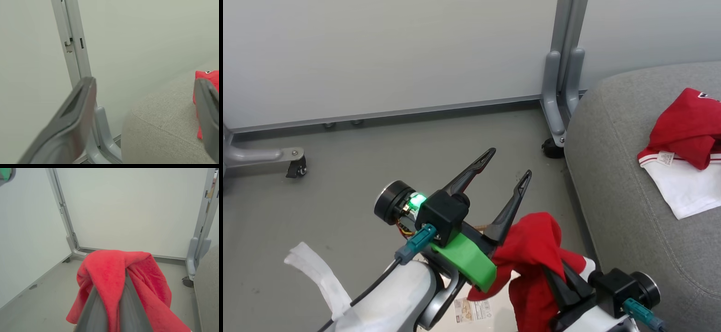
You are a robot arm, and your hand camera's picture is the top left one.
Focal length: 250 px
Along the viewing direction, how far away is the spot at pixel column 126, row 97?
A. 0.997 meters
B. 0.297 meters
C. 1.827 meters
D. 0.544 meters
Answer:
A.
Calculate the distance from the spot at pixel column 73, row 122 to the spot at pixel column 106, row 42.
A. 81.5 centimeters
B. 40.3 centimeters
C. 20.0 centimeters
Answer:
A.
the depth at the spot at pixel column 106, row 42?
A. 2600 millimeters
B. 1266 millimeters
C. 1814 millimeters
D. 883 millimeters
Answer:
D.
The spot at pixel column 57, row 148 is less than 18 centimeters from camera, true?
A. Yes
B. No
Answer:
A.
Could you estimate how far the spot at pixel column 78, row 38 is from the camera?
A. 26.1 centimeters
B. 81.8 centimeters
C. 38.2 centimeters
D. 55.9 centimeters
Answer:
B.
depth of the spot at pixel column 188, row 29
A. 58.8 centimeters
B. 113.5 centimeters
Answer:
B.
